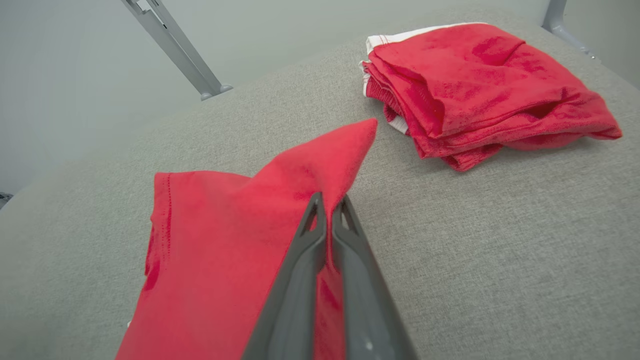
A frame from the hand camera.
Out of point (431, 122) and point (465, 51), which is closer in?
point (431, 122)

What's farther from the viewpoint: point (505, 309) or point (140, 219)?
point (140, 219)

Give me the range from the camera to point (554, 89).
6.3 inches

hey which is further back, point (517, 334) or point (472, 233)
point (472, 233)

